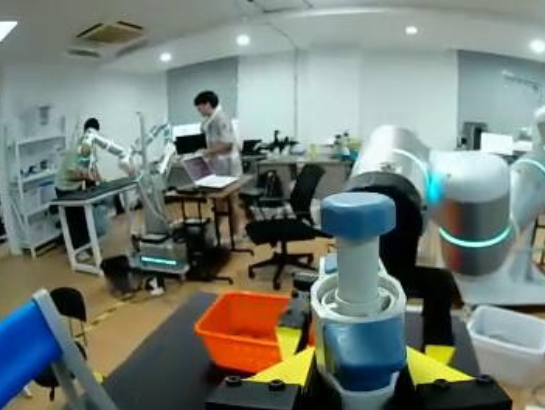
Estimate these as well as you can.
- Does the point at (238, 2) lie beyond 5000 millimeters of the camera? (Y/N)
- N
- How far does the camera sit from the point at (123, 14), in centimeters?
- Roughly 297.6 centimeters
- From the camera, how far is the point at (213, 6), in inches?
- Roughly 127.4 inches
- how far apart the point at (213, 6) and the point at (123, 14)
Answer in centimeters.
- Roughly 104.3 centimeters
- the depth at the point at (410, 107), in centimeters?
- Roughly 468.1 centimeters
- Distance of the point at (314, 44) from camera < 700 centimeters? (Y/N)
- Y
